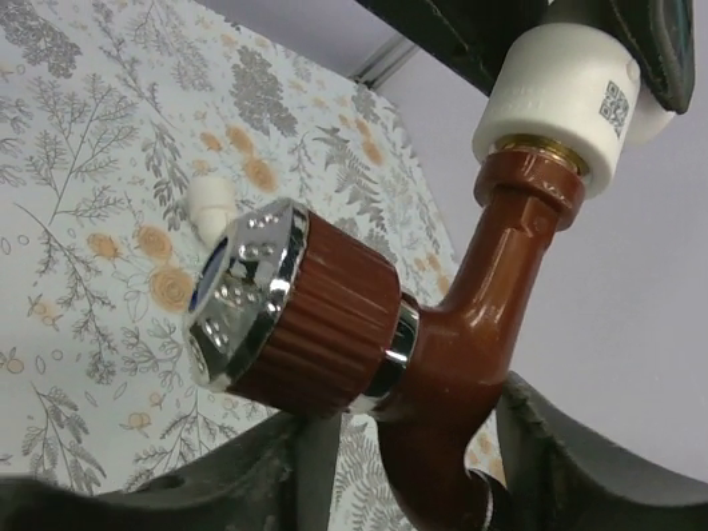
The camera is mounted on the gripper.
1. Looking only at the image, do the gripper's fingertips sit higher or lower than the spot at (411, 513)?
higher
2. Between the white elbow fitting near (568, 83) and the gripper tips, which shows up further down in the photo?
the gripper tips
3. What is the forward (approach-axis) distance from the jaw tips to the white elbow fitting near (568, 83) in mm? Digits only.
39
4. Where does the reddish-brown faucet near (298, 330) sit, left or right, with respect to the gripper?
left
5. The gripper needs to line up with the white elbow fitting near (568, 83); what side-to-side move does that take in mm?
36 to the right
